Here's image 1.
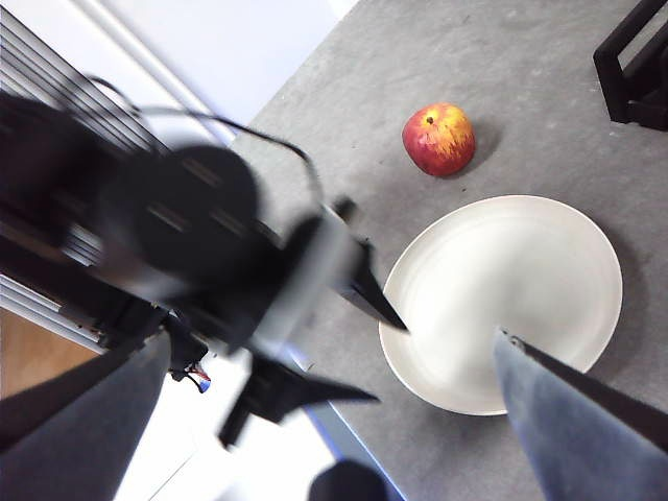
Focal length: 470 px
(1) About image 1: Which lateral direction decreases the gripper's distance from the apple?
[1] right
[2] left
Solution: [1]
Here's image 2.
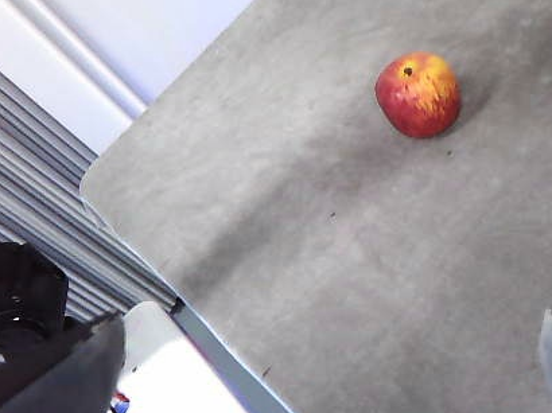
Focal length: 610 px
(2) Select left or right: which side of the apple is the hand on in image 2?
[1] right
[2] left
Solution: [2]
